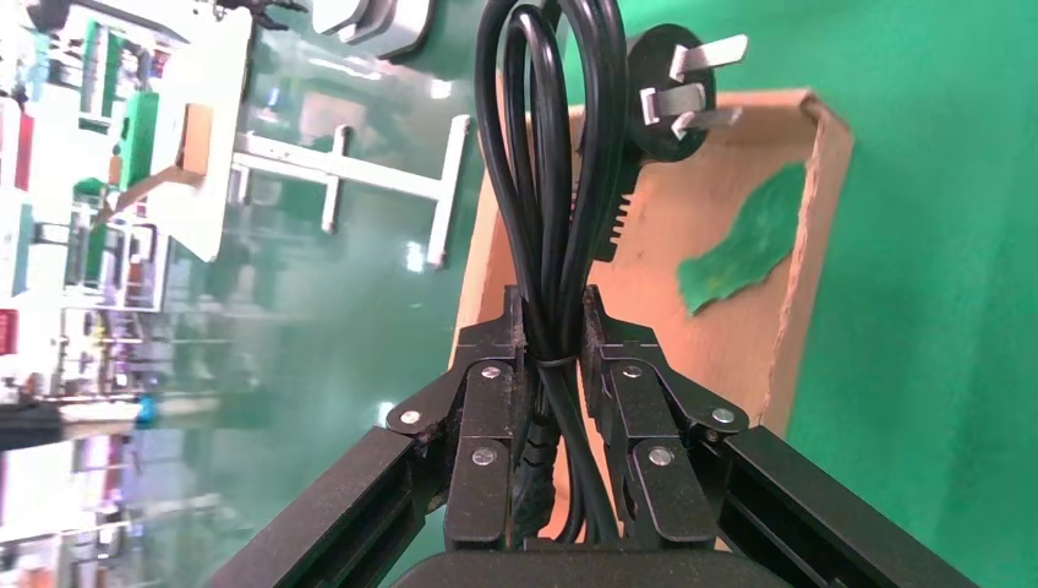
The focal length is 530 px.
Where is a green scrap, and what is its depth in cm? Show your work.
Pixel: (741, 239)
Opposite edges: (733, 224), (774, 266)
Size in pixels = sqrt((774 - 733)^2 + (266 - 224)^2) = 59 px
Physical size ≈ 2.7 cm
Depth = focal length * physical size / size in pixels = 530 * 2.7 / 59 = 24.3 cm
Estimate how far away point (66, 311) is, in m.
2.589
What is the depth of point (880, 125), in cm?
21.0
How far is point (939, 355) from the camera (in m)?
0.196
